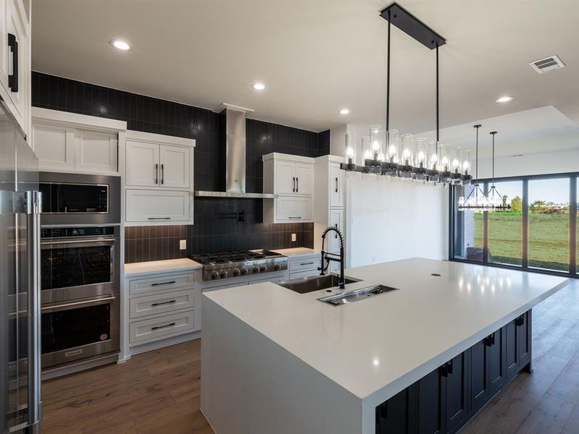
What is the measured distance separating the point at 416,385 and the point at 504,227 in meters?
7.76

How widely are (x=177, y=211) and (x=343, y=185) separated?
97.7 inches

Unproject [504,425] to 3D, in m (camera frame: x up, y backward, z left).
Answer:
(-1.49, -2.16, -1.53)

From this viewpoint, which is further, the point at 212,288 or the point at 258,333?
the point at 212,288

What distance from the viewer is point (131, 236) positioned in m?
3.58

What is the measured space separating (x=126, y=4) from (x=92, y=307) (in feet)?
8.34

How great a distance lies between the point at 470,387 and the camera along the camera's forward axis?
211cm

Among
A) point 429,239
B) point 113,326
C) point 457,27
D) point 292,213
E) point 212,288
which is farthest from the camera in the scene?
point 429,239

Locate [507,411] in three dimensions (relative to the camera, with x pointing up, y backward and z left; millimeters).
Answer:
(-1492, -2316, -1669)

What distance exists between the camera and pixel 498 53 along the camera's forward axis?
2.59 metres

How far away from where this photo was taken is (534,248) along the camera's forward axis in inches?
285

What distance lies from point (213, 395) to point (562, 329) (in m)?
4.39

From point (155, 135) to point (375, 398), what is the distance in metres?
3.37

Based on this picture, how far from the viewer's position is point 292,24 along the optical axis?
2.25 metres

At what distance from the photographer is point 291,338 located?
146 centimetres

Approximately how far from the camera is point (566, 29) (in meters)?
2.22

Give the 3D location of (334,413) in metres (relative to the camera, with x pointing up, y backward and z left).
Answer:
(-0.72, -1.12, -0.17)

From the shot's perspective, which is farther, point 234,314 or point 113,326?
point 113,326

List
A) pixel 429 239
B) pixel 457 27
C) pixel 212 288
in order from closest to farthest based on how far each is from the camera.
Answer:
pixel 457 27, pixel 212 288, pixel 429 239

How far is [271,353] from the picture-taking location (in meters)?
1.46

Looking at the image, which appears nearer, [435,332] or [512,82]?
[435,332]

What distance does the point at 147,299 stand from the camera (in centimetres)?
319

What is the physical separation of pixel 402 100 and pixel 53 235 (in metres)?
3.91
